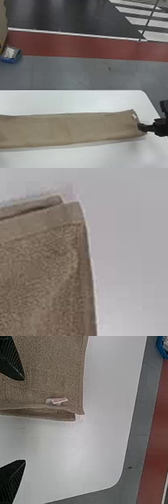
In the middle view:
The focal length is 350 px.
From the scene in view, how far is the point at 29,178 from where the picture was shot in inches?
11.39

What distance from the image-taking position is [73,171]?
1.030ft

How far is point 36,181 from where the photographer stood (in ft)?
0.960

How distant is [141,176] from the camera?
36.1cm

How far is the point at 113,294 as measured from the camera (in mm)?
341
